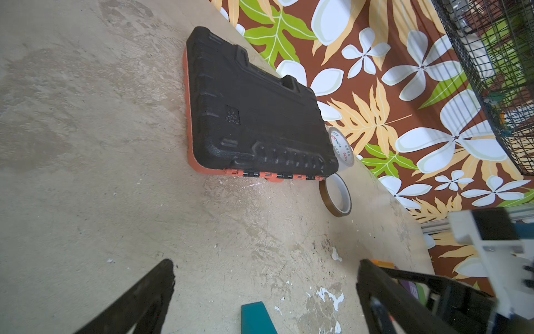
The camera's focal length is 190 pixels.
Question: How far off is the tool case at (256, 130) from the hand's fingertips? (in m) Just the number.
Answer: 0.175

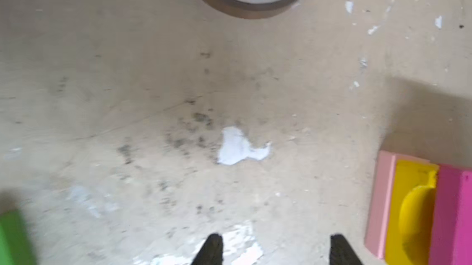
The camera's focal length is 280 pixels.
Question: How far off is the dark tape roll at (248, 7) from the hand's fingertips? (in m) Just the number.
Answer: 0.113

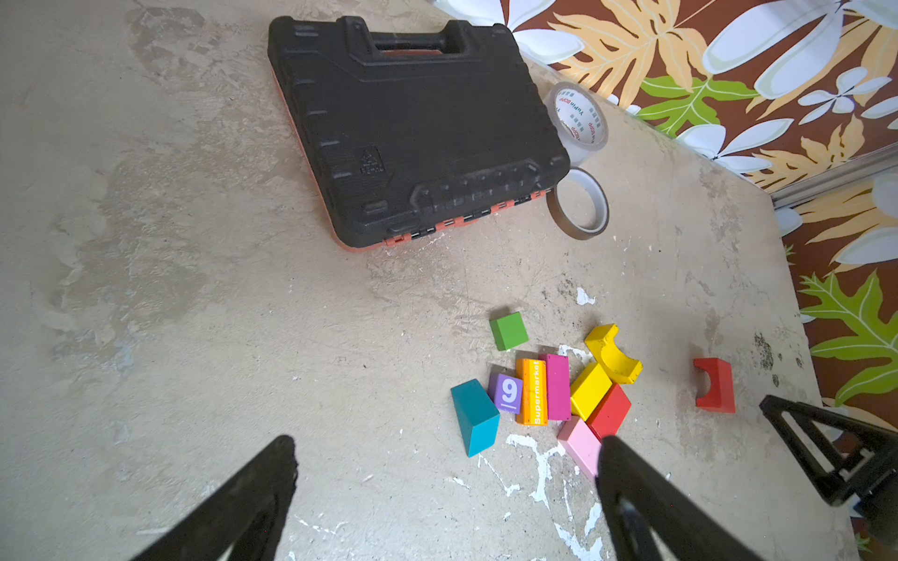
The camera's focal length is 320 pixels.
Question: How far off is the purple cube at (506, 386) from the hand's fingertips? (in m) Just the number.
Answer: 0.218

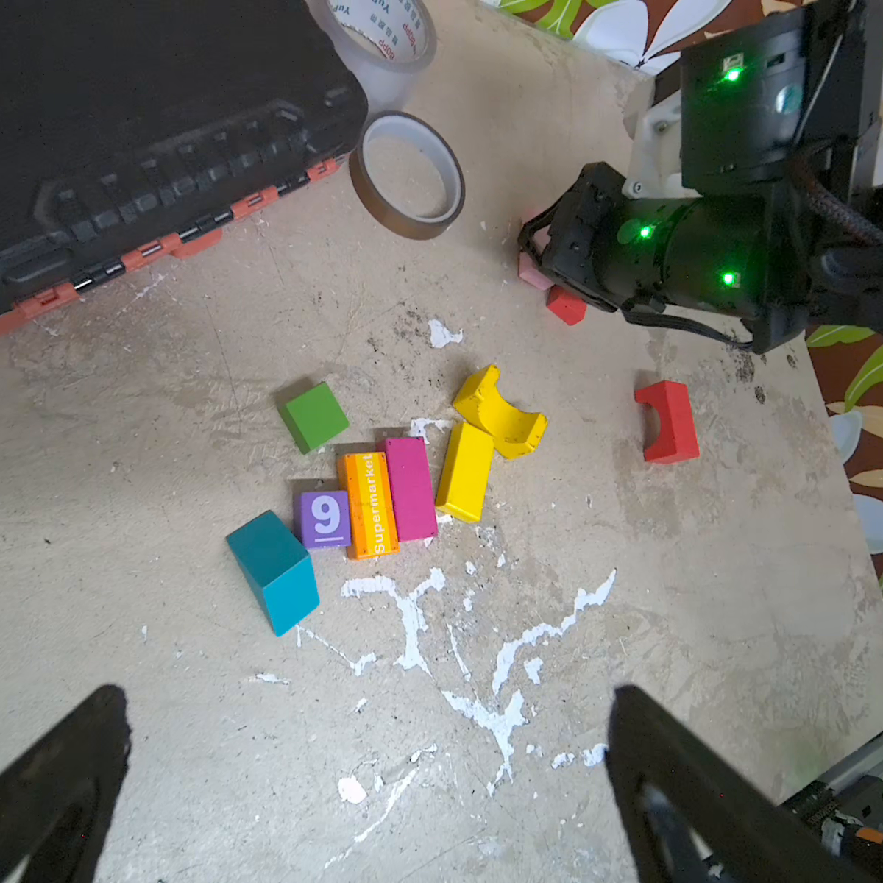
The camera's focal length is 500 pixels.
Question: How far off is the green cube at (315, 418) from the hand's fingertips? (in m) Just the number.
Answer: 0.210

